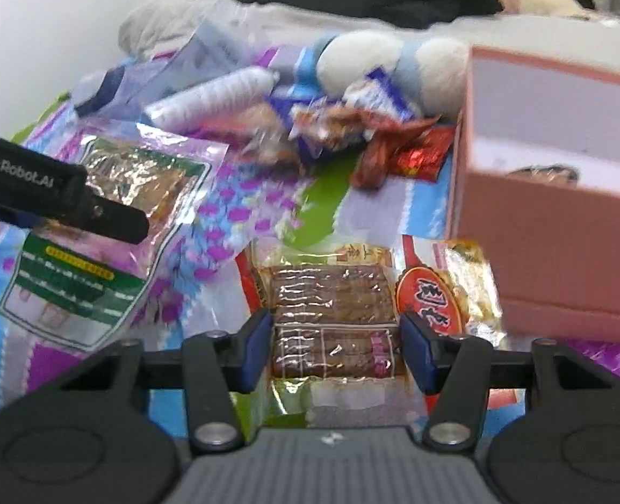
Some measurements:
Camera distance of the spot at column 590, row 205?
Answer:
Looks like 16.7 centimetres.
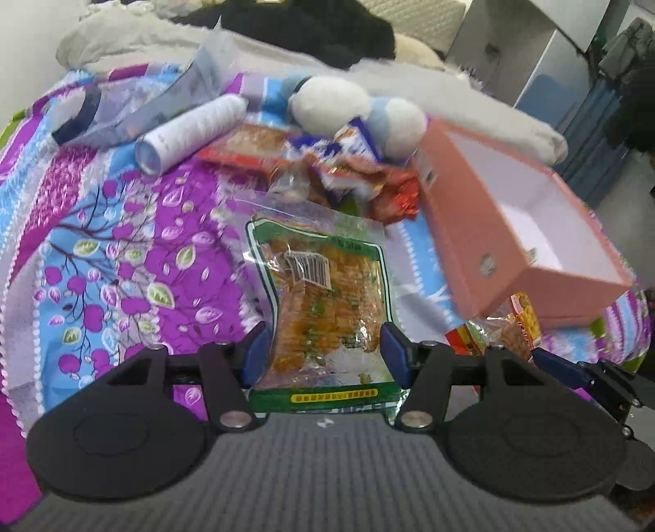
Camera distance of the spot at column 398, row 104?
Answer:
Looks like 45.6 centimetres.
